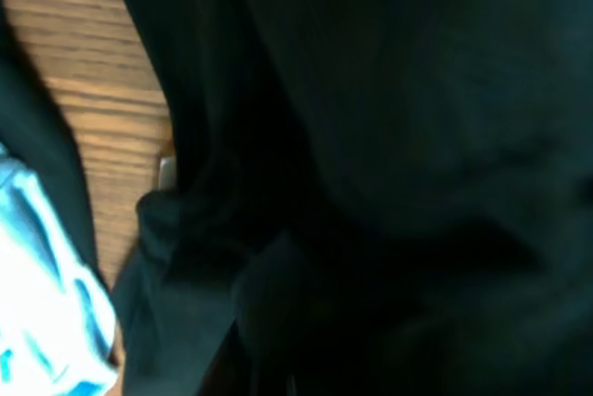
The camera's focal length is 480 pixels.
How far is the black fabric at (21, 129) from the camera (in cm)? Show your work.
Real size ≈ 2.3 cm
Edge pixels: (0, 141), (58, 110)
Size in the image = √((58 − 0)² + (141 − 110)²) = 66 px
Distance from the camera = focal length × real size ÷ size in the image = 480 × 2.3 ÷ 66 = 16.7 cm
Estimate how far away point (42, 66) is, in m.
0.164
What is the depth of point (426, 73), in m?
0.141
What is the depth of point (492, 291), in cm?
16.6
